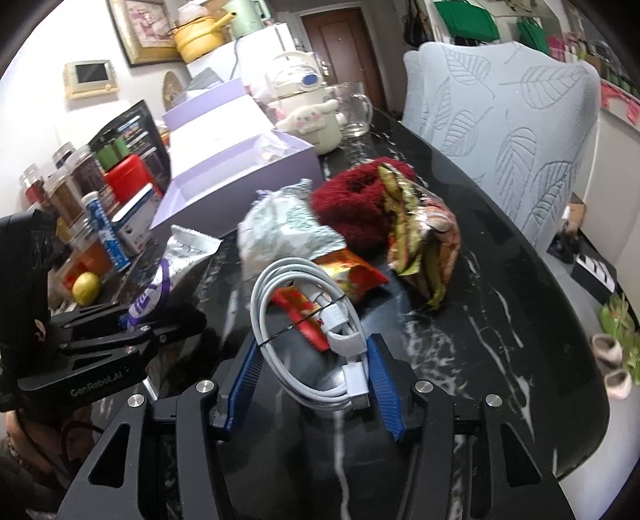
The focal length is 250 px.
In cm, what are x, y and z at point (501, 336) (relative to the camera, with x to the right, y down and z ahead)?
(11.7, 3.9, 11.8)

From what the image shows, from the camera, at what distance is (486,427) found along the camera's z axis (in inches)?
1.95

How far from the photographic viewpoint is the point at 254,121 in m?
0.432

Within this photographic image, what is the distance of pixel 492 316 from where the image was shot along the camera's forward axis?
12.9cm

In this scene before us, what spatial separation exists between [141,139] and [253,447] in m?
0.633

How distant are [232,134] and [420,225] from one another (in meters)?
0.449

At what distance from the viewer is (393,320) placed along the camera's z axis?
0.153 meters

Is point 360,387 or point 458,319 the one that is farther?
point 458,319

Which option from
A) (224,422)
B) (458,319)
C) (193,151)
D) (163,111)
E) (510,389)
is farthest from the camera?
(163,111)

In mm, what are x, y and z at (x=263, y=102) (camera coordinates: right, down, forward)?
(-128, -422, 492)

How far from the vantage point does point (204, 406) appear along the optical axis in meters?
0.066

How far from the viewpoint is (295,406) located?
130mm

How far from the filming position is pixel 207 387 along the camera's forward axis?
0.239ft

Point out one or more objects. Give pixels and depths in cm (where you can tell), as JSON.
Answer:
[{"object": "lemon", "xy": [86, 288]}, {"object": "leaf-patterned chair", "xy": [504, 116]}, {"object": "glass mug", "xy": [355, 107]}, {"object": "coiled white cable", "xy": [308, 320]}, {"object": "red fluffy scrunchie", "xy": [352, 204], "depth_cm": 17.8}, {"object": "red snack packet", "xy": [343, 275], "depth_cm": 15.1}]

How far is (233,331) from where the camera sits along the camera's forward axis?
0.182m

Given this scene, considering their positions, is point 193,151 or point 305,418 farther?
point 193,151

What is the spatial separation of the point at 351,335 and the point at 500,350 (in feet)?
0.321

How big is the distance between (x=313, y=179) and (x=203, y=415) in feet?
0.908
